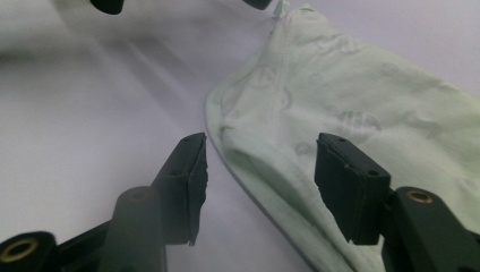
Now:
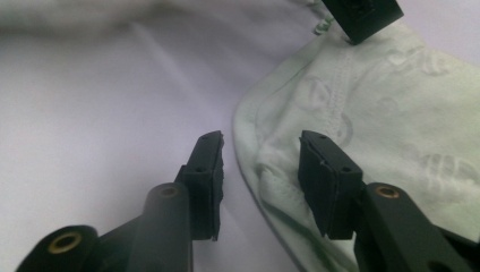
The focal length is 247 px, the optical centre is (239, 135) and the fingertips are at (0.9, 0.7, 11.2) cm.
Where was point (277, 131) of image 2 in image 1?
[236, 106]
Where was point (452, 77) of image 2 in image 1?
[362, 55]
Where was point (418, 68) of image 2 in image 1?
[338, 49]
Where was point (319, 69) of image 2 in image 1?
[267, 58]
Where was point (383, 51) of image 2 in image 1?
[314, 37]
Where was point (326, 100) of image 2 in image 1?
[272, 79]
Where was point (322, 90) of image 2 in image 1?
[269, 72]
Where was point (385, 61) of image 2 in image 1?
[315, 45]
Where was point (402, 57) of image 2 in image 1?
[328, 41]
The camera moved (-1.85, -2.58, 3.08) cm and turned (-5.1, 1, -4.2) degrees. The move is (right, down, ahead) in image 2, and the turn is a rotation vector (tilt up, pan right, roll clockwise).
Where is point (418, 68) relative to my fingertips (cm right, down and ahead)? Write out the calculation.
Match in image 1: (338, 49)
Lens distortion: small
With the camera's turn undone = (338, 49) rotated by (5.1, -1, 4.2) degrees = (343, 32)
Shift in x = 343 - 418 = -75 px
Pixels from centre = 343 - 239 = 104 px
Depth = (focal length * move right - pixels from centre * move ahead) / shift = (247 * (-1.85) - 104 * 3.08) / (-75) = (-456.95 - 320.32) / (-75) = -777.27 / (-75) = 10.4 cm
Right of the camera = (x - centre x) * depth / focal length = (418 - 239) * 10.4 / 247 = 7.5 cm
Down from the camera = (y - centre y) * depth / focal length = (68 - 135) * 10.4 / 247 = -2.8 cm
From the fingertips = (right, down, depth) - fingertips = (7.5, -2.8, 10.4) - (0.9, 0.7, 11.2) = (6.6, -3.5, -0.8) cm
Between the fingers? no
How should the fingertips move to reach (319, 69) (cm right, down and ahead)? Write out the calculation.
Match in image 1: (267, 58)
Lens distortion: small
With the camera's turn undone = (267, 58) rotated by (5.1, -1, 4.2) degrees = (270, 36)
Shift in x = 270 - 319 = -49 px
Pixels from centre = 270 - 239 = 31 px
Depth = (focal length * move right - pixels from centre * move ahead) / shift = (247 * (-1.85) - 31 * 3.08) / (-49) = (-456.95 - 95.48) / (-49) = -552.43 / (-49) = 11.3 cm
Right of the camera = (x - centre x) * depth / focal length = (319 - 239) * 11.3 / 247 = 3.7 cm
Down from the camera = (y - centre y) * depth / focal length = (69 - 135) * 11.3 / 247 = -3.0 cm
From the fingertips = (right, down, depth) - fingertips = (3.7, -3.0, 11.3) - (0.9, 0.7, 11.2) = (2.8, -3.7, 0.1) cm
Between the fingers? no
